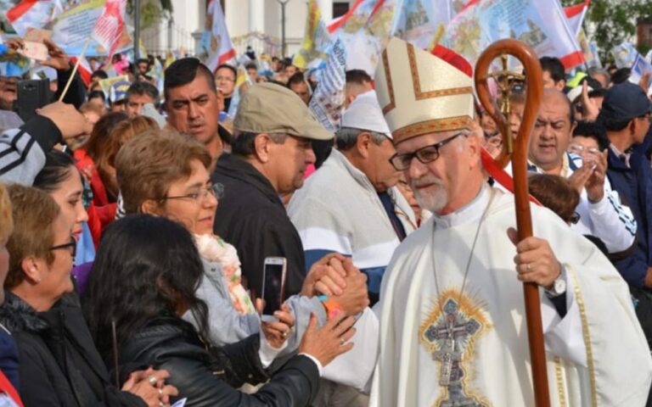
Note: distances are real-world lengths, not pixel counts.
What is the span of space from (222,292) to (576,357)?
4.12 feet

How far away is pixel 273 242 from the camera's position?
5.13 metres

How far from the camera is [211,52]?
14492 mm

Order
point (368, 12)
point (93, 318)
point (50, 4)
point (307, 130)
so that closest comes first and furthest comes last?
point (93, 318), point (307, 130), point (50, 4), point (368, 12)

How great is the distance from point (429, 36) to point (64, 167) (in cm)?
743

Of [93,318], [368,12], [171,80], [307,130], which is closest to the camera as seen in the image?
[93,318]

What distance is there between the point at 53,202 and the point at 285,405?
966mm

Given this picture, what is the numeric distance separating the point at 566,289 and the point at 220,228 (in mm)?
1744

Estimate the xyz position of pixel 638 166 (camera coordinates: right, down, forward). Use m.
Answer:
(1.89, -0.22, 7.55)

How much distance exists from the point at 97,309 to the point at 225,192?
1567 mm

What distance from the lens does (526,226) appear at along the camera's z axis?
157 inches

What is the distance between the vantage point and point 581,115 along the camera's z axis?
11.1 metres

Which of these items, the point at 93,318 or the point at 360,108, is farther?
the point at 360,108

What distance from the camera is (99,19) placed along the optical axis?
31.5ft

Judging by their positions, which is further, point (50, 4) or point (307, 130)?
point (50, 4)

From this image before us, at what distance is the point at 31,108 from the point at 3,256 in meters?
2.94

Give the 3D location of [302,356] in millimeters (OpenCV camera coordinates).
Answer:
(-77, 504, 4113)

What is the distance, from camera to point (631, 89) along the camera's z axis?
8156 mm

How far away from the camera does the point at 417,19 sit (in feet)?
38.9

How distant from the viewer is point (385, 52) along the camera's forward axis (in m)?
4.63

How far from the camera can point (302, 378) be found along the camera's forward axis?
4.04 m

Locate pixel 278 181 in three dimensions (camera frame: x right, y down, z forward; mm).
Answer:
(-216, -98, 5645)

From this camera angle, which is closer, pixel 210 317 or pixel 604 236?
pixel 210 317
